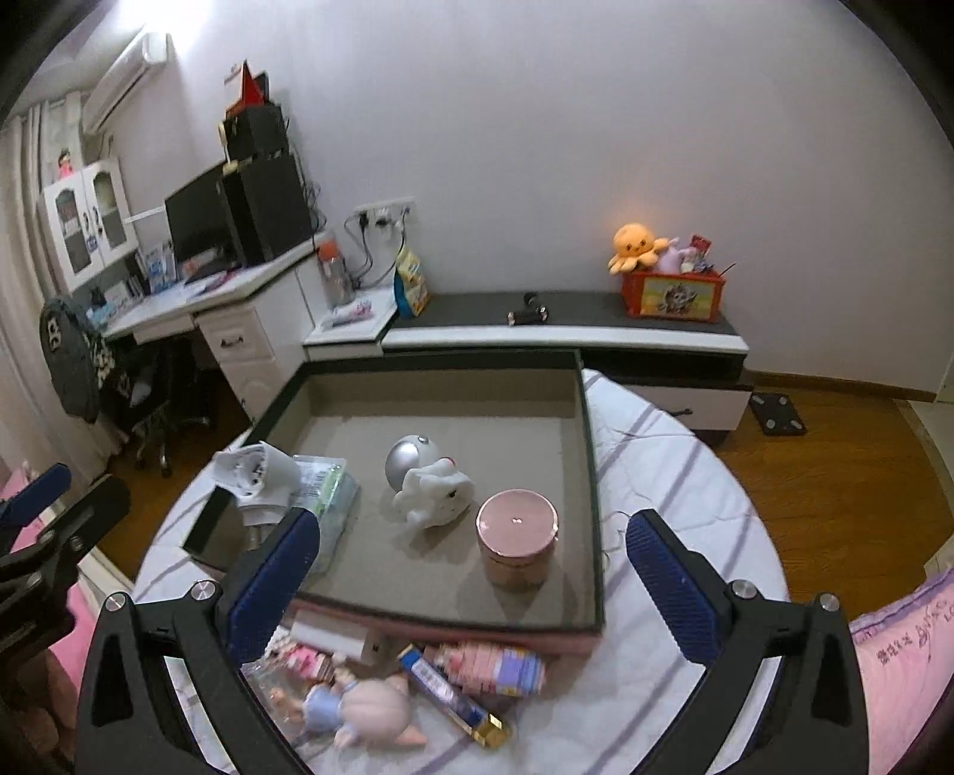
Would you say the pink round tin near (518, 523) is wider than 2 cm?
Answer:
yes
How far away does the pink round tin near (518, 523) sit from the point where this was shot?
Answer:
19 cm
